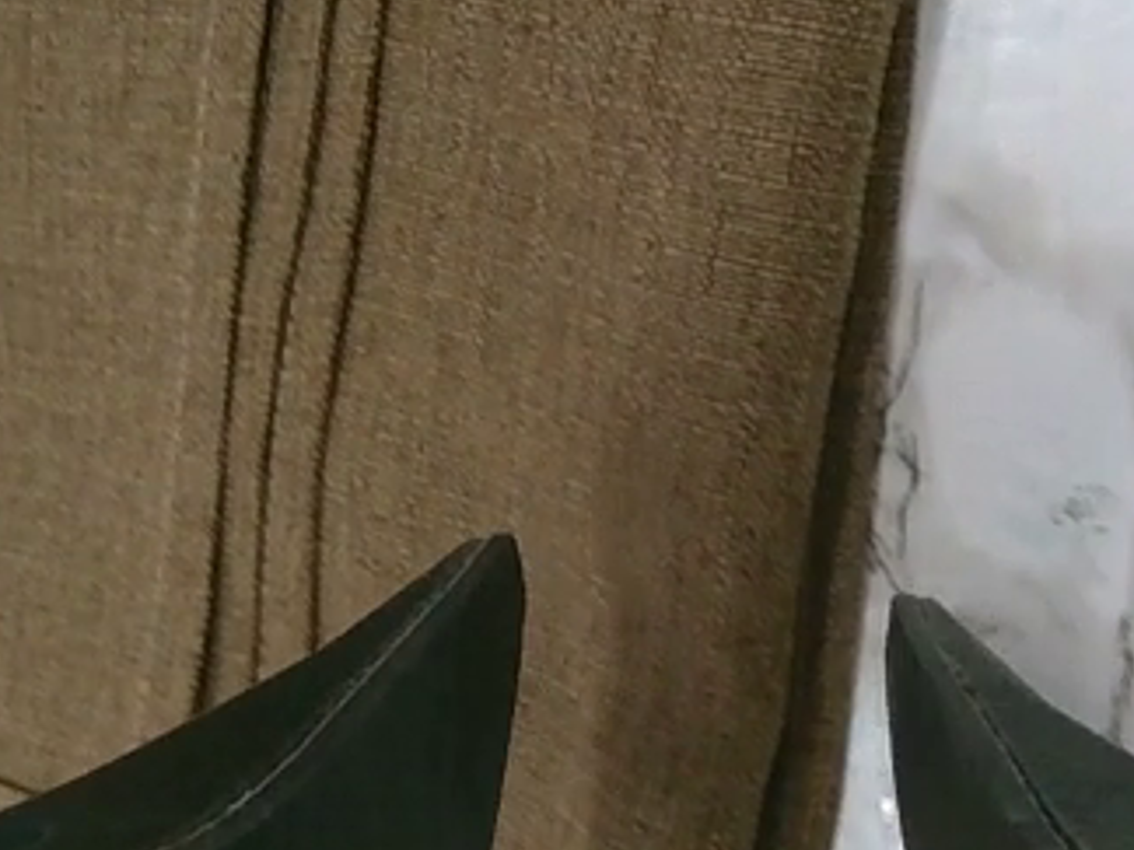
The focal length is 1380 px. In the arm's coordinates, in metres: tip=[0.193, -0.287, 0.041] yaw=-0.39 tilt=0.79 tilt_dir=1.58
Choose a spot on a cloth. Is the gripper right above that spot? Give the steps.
Cloth: pixel (362, 19)
Spot straight below the gripper: (733, 596)
Error right in the picture ≈ -0.049 m
Error up in the picture ≈ 0.070 m
Picture right, in the arm's axes = (cos(yaw), sin(yaw)) = (cos(-0.39), sin(-0.39)) = (0.925, -0.380)
Picture up, in the arm's axes = (-sin(yaw), cos(yaw)) = (0.380, 0.925)
Move = error right × picture right + error up × picture up = -0.049 × (0.925, -0.380) + 0.070 × (0.380, 0.925) = (-0.019, 0.083) m
Goal = tip + move = (0.193, -0.287) + (-0.019, 0.083) = (0.174, -0.204) m
Length of the move = √((-0.019)² + 0.083²) = 0.085 m
Lined up (within 0.02 m)? 0.085 ≥ 0.02, so no
